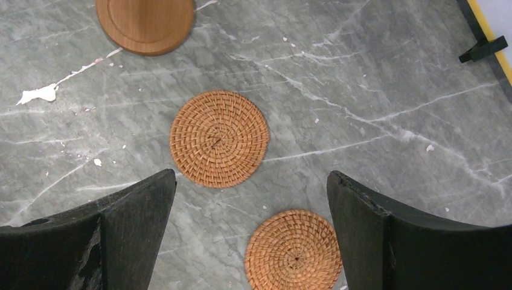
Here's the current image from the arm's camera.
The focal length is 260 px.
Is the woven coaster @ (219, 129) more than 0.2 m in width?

No

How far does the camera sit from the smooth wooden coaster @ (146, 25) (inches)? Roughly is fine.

Depth: 10 in.

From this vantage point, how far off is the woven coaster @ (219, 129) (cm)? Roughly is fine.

27 cm, roughly.

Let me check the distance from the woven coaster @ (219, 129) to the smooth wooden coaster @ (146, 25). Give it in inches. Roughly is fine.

Close to 5 in.

